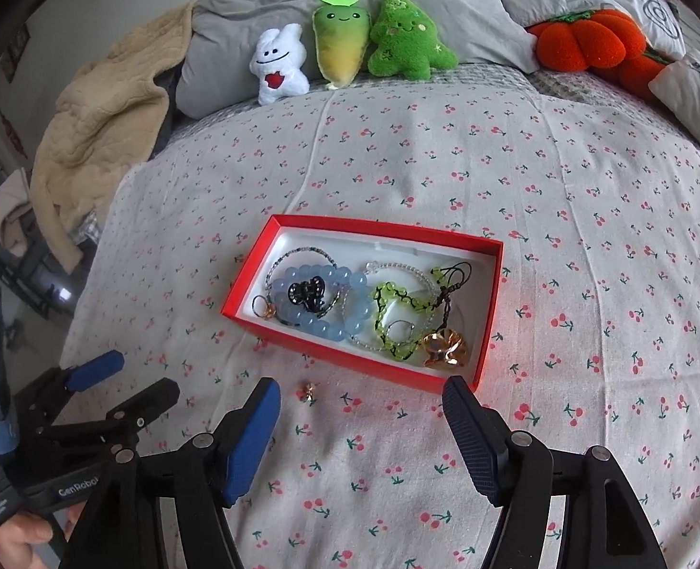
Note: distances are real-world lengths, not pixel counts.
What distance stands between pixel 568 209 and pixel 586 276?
0.084m

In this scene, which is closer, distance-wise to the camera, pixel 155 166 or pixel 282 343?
pixel 282 343

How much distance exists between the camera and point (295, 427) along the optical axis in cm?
19.0

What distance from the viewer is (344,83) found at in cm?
47.3

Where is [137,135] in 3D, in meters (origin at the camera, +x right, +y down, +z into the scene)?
(-0.598, -0.430, 0.591)

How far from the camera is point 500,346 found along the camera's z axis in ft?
0.610

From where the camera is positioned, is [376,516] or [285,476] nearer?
[376,516]

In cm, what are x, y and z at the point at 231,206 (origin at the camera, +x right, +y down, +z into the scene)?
(-15.3, -10.3, 35.1)

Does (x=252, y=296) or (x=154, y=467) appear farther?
(x=252, y=296)

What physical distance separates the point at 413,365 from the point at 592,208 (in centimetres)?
25.7

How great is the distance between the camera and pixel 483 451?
0.218 ft

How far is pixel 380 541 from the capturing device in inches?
5.19

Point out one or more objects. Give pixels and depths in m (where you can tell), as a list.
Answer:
- blue bead bracelet (330, 326)
- green beaded bracelet (399, 304)
- black hair clip (307, 295): 0.191 m
- gold clip (447, 349): 0.143 m
- orange pumpkin cushion (590, 41)
- red box (246, 275): 0.219 m

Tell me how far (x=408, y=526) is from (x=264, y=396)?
0.132m

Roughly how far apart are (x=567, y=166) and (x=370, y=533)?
386mm

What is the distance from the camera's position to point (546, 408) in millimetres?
150

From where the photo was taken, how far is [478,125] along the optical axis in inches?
11.33

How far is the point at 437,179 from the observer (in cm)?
27.6
